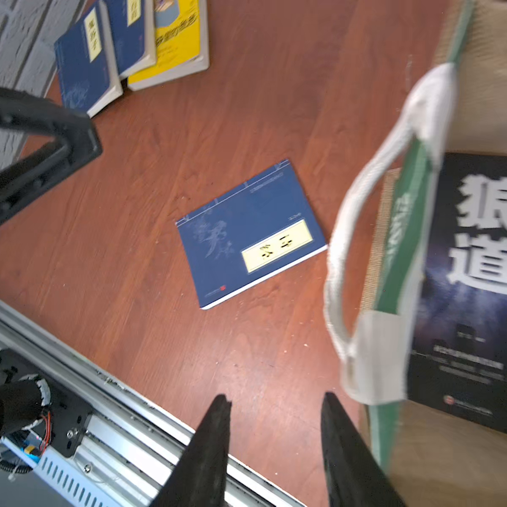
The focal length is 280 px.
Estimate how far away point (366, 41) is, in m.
0.395
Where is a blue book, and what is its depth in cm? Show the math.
Position in the image: (255, 231)
Edge pixels: (189, 263), (308, 203)
Apparent size = sqrt((308 - 189)**2 + (263 - 203)**2) = 133 px
Physical size ~ 18.5 cm
Depth = focal length * physical size / apparent size = 280 * 18.5 / 133 = 38.9 cm
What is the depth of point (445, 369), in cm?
23.7
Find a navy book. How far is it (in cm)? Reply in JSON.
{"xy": [506, 307], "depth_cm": 23.1}
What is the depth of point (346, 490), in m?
0.065
